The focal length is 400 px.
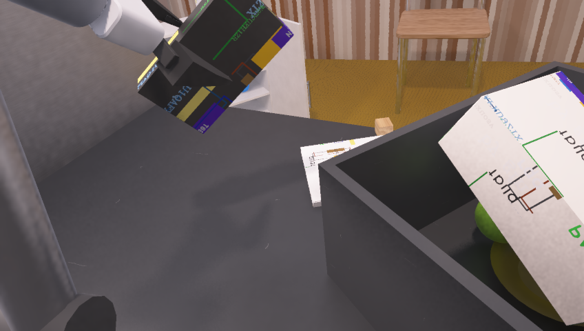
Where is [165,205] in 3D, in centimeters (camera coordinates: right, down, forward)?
(-20.5, 6.4, 65.2)

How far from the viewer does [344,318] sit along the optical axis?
452 mm

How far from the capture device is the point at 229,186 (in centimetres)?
67.4

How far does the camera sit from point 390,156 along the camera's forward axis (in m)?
0.441

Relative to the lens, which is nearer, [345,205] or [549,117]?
[549,117]

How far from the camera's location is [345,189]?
1.231ft

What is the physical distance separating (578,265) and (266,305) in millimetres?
320

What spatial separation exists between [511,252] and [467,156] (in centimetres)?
22.9

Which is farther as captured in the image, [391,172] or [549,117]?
[391,172]

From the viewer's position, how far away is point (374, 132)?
2.502 ft

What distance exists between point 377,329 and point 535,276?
0.596ft

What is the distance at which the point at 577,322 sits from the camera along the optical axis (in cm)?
28.3

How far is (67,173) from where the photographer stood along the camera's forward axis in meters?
0.762

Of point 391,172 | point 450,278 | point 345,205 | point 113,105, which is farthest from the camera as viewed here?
point 113,105

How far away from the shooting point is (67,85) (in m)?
0.762

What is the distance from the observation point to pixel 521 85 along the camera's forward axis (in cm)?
31.4

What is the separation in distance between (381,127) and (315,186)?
18.5 cm

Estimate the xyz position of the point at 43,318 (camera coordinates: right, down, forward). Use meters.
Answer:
(-0.148, 0.091, 0.239)

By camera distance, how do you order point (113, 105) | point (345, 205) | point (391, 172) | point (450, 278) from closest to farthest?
1. point (450, 278)
2. point (345, 205)
3. point (391, 172)
4. point (113, 105)

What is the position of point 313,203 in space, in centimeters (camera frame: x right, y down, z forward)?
(3.3, 5.6, 60.5)

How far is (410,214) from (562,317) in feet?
0.763
